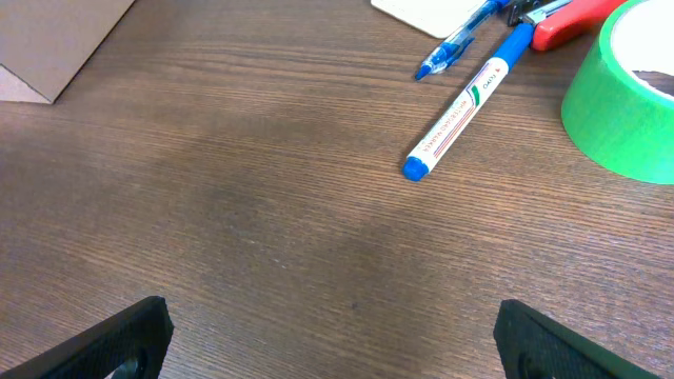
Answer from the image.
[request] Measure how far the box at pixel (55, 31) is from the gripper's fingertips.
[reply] ~14.6 inches
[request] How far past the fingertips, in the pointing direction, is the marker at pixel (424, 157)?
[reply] ~4.5 inches
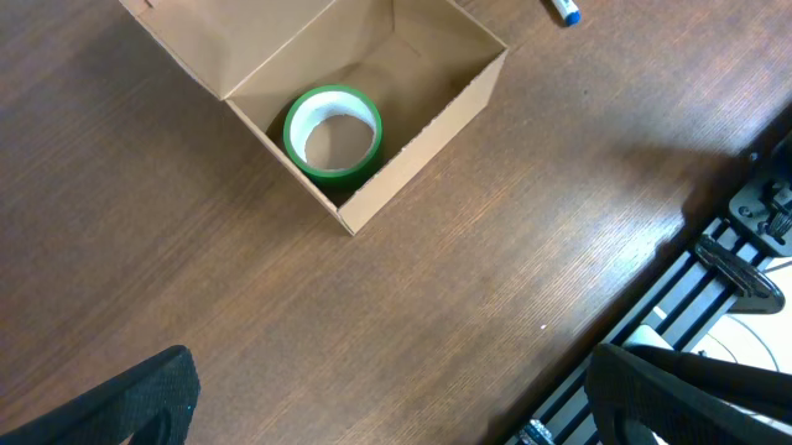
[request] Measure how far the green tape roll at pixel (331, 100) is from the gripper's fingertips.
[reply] ~13.1 inches
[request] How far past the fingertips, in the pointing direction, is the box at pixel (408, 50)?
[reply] ~15.7 inches
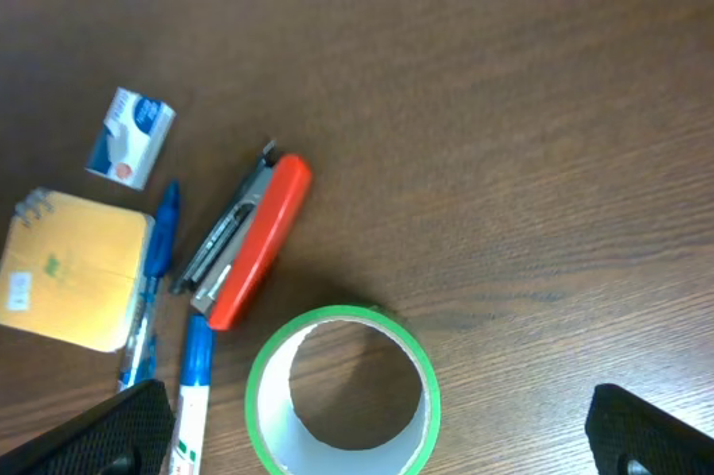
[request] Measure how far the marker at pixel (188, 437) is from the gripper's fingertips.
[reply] ~7.4 inches
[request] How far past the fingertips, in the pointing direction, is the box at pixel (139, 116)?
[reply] ~7.3 inches
